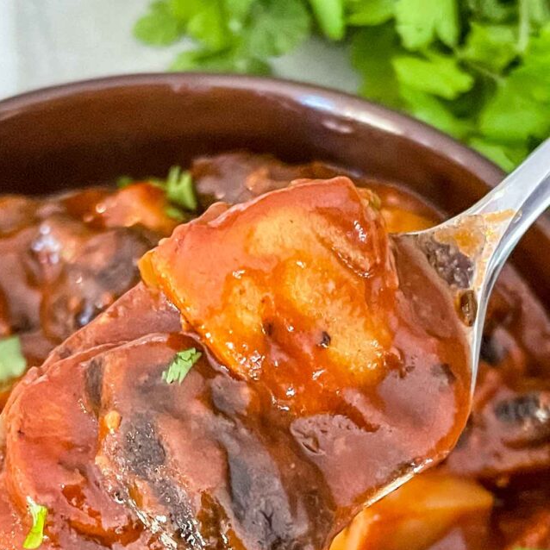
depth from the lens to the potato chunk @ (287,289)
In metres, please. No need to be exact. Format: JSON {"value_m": 0.17}
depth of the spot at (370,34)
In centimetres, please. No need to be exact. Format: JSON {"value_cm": 26}
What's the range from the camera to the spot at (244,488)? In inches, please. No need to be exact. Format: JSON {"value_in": 6}
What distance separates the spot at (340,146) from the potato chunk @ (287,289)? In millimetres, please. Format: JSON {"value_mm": 68}
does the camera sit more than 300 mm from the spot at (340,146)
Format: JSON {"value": false}
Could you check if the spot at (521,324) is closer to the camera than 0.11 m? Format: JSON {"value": false}
